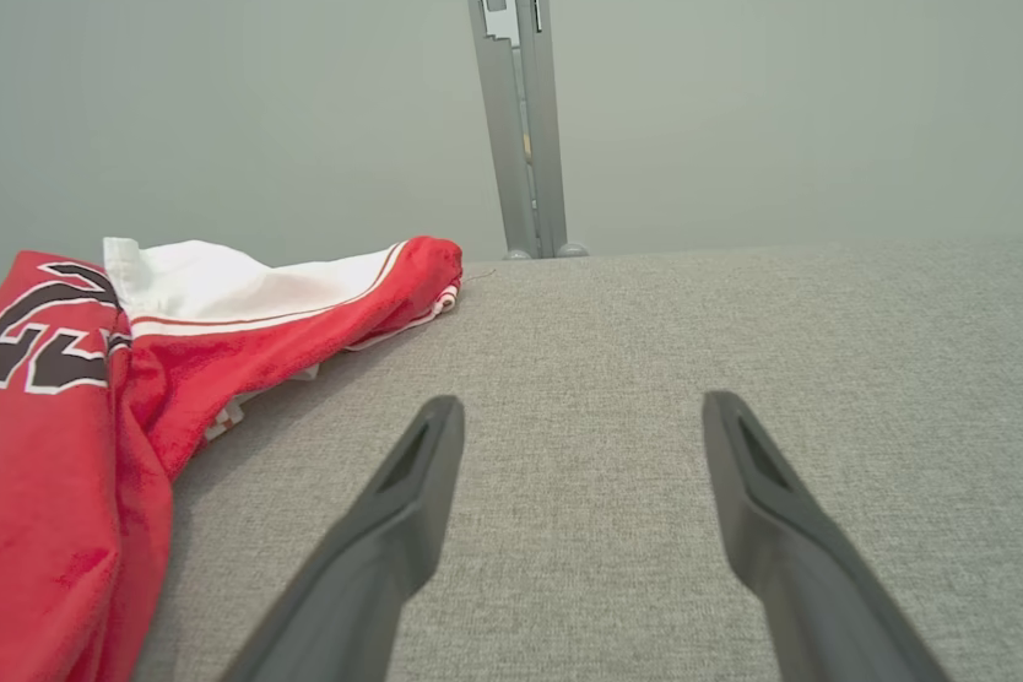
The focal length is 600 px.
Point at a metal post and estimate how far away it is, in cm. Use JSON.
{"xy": [504, 87], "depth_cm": 63.1}
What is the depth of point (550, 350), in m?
0.301
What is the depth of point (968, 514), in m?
0.203
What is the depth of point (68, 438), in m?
0.196
